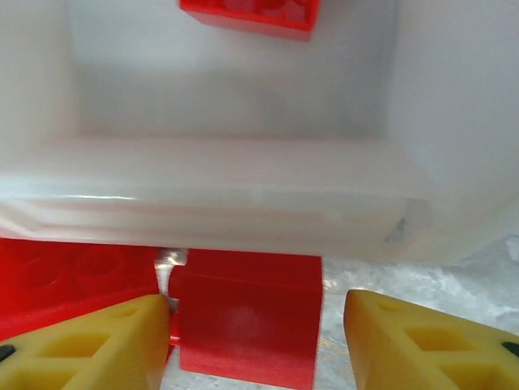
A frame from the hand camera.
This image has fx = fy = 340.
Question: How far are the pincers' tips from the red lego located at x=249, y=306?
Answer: Looks like 6 mm.

